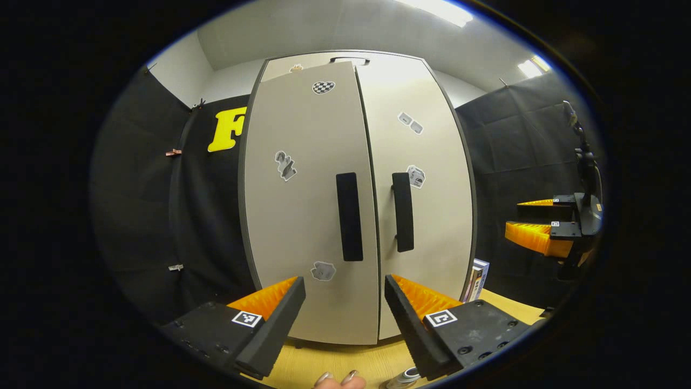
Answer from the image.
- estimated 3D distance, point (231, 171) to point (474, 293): 122 cm
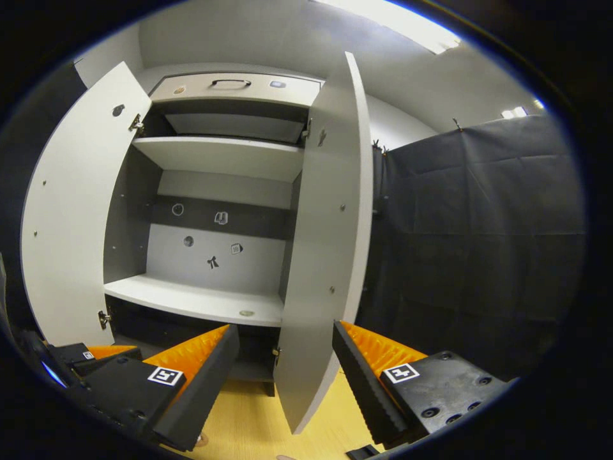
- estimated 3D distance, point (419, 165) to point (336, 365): 114 cm
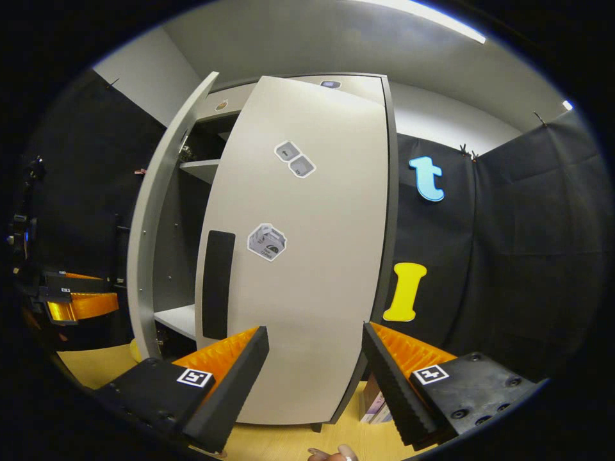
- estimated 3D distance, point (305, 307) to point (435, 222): 80 cm
